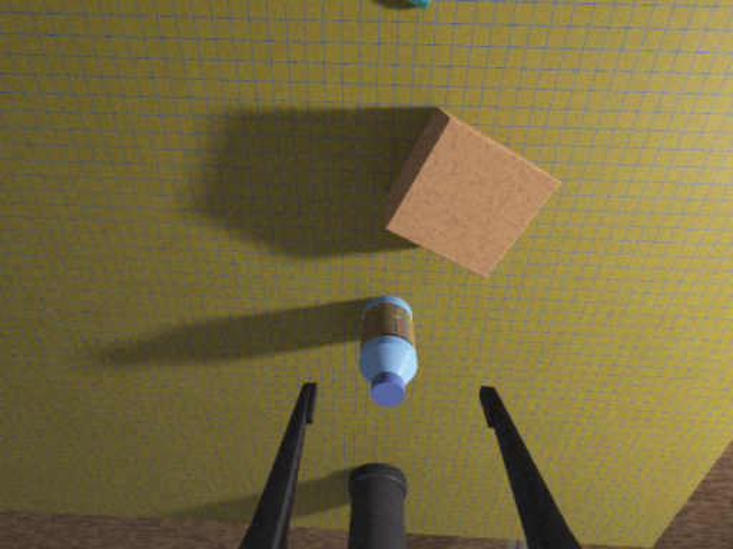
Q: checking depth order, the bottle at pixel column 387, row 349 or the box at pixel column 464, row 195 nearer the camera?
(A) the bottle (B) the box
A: B
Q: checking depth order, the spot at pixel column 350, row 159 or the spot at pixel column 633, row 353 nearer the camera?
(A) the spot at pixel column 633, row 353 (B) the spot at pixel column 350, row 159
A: B
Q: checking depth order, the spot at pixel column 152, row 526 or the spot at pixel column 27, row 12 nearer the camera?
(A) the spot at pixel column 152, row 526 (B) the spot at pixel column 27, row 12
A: B
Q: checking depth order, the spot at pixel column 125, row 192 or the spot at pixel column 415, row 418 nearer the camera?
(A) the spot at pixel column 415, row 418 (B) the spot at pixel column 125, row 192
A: B
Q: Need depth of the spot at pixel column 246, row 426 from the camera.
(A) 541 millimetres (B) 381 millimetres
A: A
